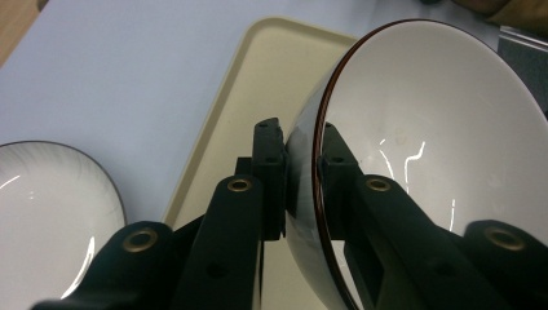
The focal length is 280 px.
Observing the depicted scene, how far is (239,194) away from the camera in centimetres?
7.3

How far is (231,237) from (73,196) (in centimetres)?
26.2

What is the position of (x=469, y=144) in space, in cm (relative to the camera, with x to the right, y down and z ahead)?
(10.9, -0.6, 15.5)

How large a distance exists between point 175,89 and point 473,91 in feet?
0.836

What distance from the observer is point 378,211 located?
0.064 meters

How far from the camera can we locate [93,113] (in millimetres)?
282

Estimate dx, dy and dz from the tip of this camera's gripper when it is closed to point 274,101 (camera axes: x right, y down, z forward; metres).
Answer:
(-0.004, -0.050, 0.177)

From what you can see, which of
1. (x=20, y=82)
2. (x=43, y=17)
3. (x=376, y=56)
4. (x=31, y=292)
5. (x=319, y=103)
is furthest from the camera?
(x=43, y=17)

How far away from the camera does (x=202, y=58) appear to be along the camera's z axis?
30.1cm

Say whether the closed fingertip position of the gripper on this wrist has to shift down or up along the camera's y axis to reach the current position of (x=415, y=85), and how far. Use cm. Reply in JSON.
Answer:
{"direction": "up", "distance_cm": 3.2}

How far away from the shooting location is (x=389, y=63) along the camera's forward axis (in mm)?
136

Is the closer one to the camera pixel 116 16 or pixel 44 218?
pixel 44 218

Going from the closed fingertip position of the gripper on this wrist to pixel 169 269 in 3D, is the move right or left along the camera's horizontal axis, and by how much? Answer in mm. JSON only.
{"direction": "left", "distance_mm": 26}

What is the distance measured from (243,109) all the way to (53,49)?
8.73 inches

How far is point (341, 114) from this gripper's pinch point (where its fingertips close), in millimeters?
50

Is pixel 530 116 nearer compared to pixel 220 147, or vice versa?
pixel 530 116

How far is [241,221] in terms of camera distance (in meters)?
0.063

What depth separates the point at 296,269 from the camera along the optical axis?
0.241m

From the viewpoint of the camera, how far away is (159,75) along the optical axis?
0.295 m

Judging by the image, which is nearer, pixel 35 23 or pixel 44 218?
pixel 44 218

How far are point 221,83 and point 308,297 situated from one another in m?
0.211

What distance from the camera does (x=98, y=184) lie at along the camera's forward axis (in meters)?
0.247

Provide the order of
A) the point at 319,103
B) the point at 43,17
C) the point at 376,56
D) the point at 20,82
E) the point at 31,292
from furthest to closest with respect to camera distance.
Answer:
the point at 43,17
the point at 20,82
the point at 31,292
the point at 376,56
the point at 319,103

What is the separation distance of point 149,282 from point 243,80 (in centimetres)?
26.1

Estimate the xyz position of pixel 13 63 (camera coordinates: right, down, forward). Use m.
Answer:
(-0.278, -0.097, 0.298)

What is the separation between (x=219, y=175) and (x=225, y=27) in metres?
0.169

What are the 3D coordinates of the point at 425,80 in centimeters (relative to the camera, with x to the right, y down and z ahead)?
(7.9, -3.9, 14.5)
